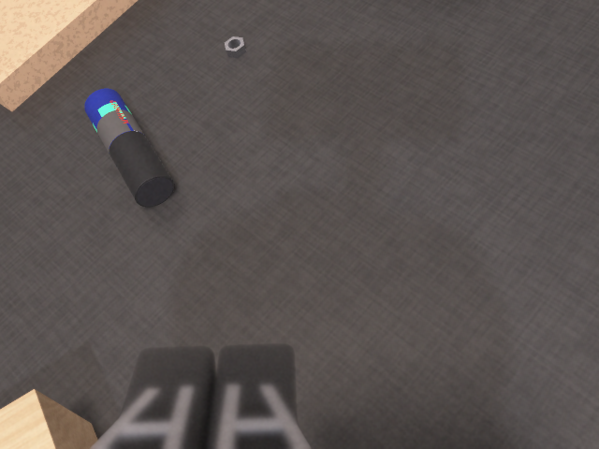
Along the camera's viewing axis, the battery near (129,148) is 292mm out.
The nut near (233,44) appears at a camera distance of 338mm.
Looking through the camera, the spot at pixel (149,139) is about 317mm away.
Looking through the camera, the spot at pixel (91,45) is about 361mm away.
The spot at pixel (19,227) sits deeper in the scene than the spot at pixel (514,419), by 80mm.
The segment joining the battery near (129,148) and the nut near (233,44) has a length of 85mm.
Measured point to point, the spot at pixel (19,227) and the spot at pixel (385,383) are 180mm apart.
